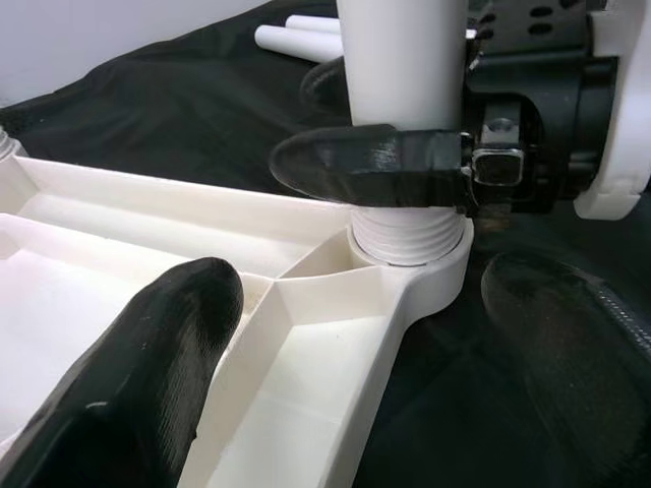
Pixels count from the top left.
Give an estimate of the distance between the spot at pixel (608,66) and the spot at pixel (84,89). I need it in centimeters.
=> 51.1 centimeters
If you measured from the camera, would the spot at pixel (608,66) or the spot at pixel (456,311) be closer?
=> The spot at pixel (608,66)
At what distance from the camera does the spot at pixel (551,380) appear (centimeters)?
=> 7.7 centimeters
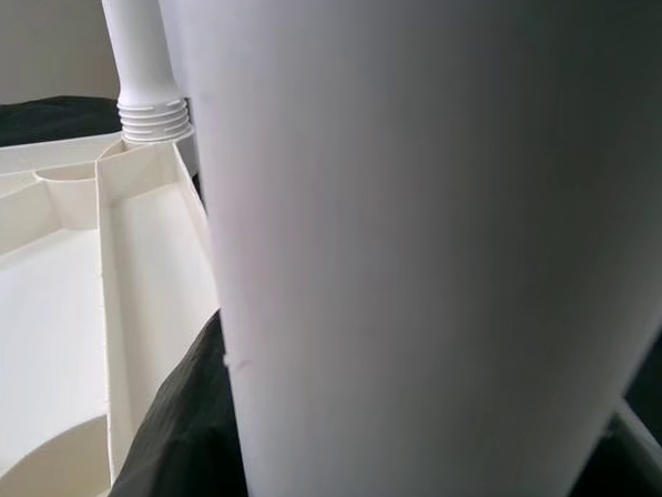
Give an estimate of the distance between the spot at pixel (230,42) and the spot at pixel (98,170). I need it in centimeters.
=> 27.4 centimeters
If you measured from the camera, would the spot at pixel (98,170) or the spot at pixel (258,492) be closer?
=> The spot at pixel (258,492)
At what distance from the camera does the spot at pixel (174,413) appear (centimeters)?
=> 6.1 centimeters
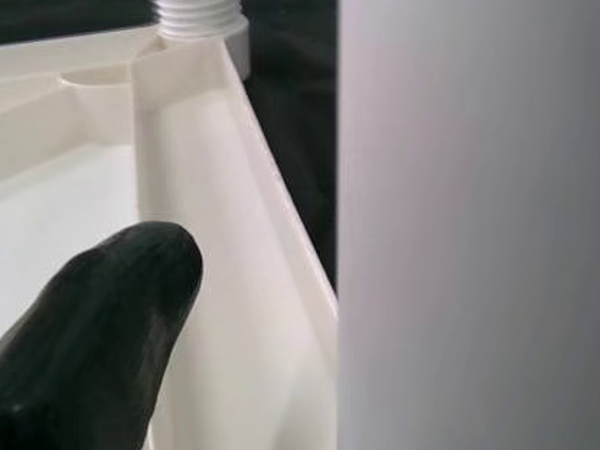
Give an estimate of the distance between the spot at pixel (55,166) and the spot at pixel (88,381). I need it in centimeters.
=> 27.4 centimeters
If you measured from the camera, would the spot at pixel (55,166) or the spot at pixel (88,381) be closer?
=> The spot at pixel (88,381)
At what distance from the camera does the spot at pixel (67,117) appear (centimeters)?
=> 31.9 centimeters
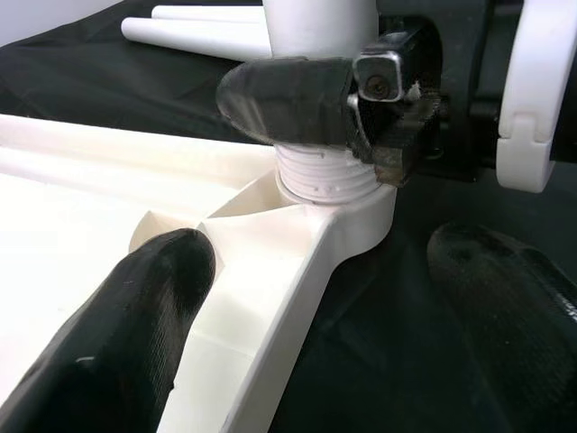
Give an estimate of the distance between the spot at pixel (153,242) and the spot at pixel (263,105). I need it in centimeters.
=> 5.6 centimeters
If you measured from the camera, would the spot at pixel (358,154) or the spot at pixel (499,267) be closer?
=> The spot at pixel (499,267)
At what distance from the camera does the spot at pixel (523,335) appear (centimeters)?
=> 6.6 centimeters
